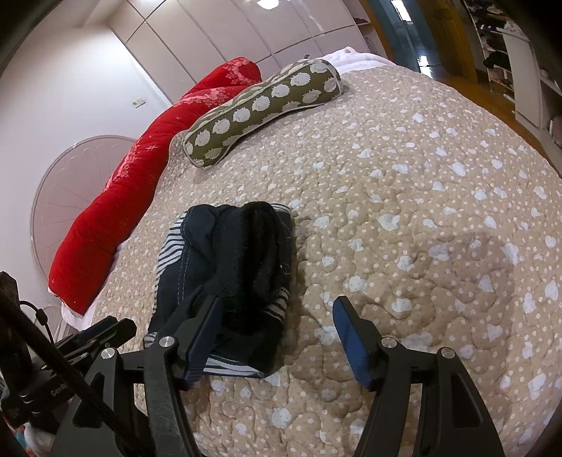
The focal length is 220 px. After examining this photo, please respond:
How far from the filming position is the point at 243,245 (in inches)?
5.34

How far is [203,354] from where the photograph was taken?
82 mm

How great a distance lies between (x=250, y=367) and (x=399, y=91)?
41.7 cm

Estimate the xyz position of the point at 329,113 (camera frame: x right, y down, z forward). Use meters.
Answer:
(0.094, -0.229, 0.326)

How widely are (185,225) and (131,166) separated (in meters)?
0.570

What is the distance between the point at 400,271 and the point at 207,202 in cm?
30.7

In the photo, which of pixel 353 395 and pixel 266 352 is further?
pixel 266 352

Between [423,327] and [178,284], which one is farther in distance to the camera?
[178,284]

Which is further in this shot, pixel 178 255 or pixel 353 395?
pixel 178 255

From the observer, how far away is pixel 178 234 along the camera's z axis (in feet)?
0.620

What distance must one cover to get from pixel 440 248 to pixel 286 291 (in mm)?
112

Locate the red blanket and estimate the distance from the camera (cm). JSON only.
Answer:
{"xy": [148, 176], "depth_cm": 56.9}

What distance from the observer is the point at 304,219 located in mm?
199

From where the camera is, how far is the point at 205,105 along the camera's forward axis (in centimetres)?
74.4

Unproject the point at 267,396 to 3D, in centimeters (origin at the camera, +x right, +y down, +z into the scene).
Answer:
(-0.6, 10.1, 11.5)

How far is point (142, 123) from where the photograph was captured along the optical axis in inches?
61.30

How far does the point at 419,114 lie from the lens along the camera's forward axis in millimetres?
185

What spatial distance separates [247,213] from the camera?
5.78 inches
